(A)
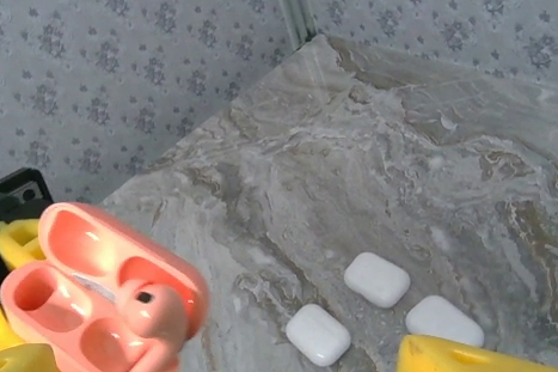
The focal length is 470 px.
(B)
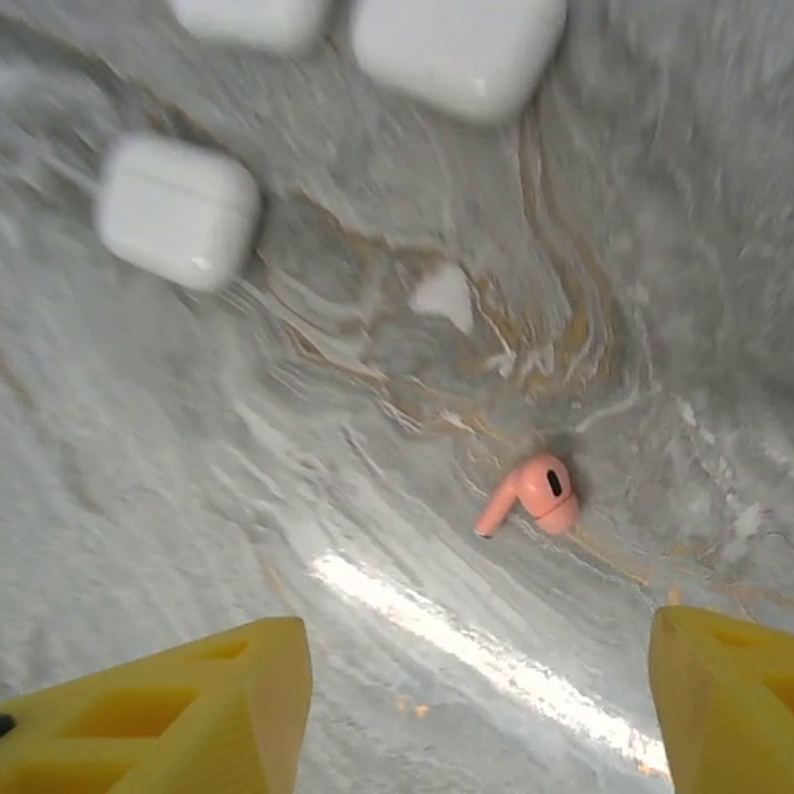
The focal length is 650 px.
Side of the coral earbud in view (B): right.
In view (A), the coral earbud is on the left.
